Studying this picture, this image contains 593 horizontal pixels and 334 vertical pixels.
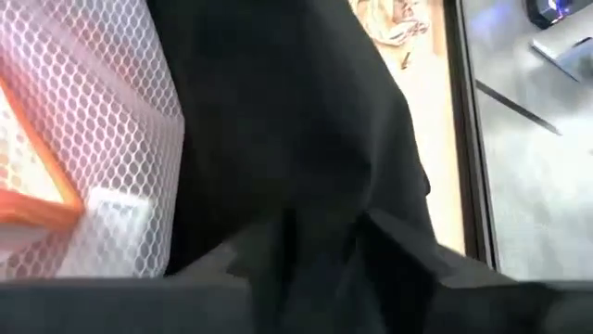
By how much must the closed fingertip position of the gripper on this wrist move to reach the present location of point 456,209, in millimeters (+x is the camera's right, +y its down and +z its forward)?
(161, 27, 206)

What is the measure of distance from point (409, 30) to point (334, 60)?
1.046ft

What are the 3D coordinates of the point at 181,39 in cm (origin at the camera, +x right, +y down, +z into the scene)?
(-3.9, -4.4, 10.2)

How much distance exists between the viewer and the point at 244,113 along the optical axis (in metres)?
0.099

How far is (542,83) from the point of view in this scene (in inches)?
93.16

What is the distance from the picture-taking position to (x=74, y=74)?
81 millimetres

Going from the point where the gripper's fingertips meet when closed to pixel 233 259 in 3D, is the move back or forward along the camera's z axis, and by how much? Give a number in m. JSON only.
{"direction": "back", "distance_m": 0.045}

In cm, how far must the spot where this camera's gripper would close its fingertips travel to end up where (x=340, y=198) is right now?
1.7

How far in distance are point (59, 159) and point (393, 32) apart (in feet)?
1.172

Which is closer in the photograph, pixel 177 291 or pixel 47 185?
pixel 177 291

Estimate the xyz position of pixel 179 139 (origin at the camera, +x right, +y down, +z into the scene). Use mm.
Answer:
(-39, -9, 102)

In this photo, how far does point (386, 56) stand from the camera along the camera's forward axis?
0.338 meters

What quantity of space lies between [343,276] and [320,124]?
49mm

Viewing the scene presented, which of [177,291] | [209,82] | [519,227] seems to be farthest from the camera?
[519,227]

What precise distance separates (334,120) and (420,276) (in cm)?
5.0

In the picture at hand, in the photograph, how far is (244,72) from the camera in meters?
0.098

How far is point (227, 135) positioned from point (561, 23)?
12.317 ft

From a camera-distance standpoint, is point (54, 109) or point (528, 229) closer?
point (54, 109)

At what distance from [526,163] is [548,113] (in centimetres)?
68.6

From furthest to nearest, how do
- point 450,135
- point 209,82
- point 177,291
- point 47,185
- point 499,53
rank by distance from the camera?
point 499,53 > point 450,135 > point 209,82 > point 47,185 > point 177,291

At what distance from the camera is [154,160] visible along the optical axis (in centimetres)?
9.0

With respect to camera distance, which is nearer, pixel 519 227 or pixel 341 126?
pixel 341 126

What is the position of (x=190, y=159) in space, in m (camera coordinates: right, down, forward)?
(-0.036, -0.003, 0.104)

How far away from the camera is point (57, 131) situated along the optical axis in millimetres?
80

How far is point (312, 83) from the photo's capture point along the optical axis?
0.308 ft

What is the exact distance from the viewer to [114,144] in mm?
83

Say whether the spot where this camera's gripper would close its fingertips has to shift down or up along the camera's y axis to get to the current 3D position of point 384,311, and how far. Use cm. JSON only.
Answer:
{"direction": "down", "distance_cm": 2.2}
